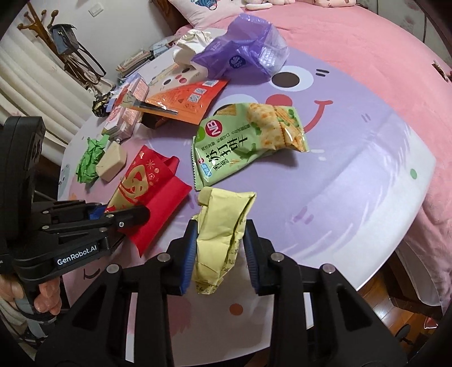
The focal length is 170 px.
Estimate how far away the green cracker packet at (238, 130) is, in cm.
16.7
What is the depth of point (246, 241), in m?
0.101
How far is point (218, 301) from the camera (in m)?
0.127
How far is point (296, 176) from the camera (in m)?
0.151
